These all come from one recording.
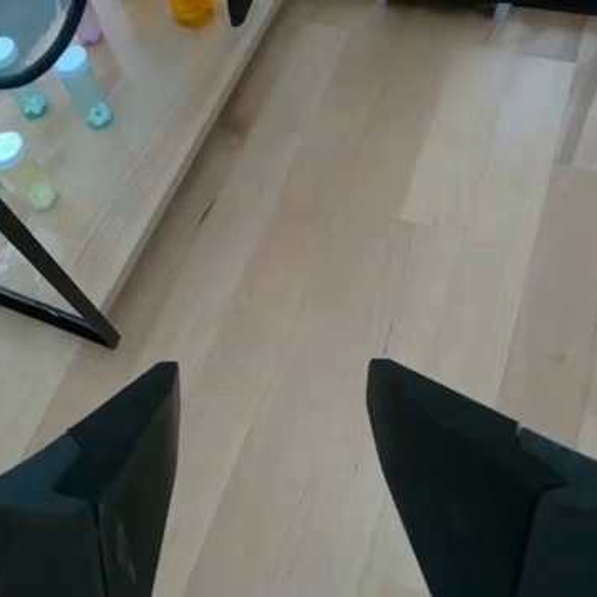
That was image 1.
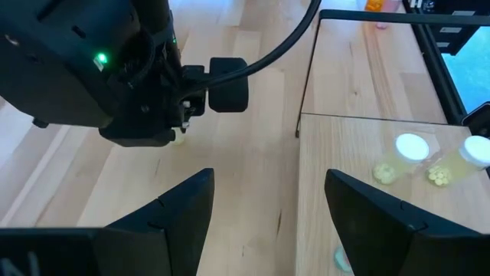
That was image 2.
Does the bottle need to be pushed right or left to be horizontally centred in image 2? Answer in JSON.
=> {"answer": "left"}
